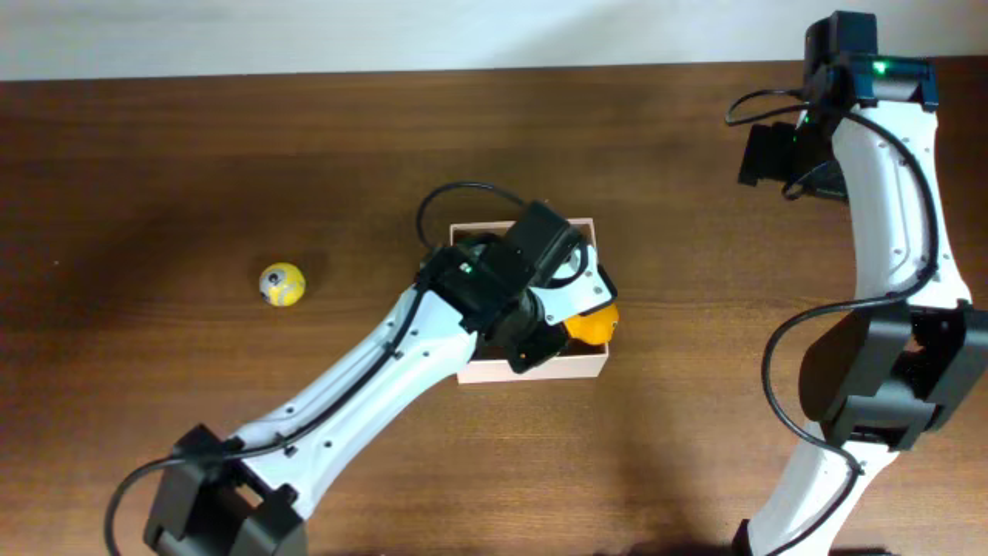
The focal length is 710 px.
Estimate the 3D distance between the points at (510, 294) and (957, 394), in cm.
32.9
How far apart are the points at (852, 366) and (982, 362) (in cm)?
8.4
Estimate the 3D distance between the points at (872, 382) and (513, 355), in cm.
32.1
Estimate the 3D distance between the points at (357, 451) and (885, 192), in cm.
43.0
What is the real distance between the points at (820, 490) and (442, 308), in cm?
35.7
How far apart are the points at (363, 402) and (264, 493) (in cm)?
8.1
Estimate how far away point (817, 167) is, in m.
0.709
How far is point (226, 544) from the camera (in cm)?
44.9
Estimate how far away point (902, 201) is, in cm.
52.2
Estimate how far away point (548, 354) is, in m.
0.693
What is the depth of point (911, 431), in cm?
53.2
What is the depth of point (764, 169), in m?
0.762
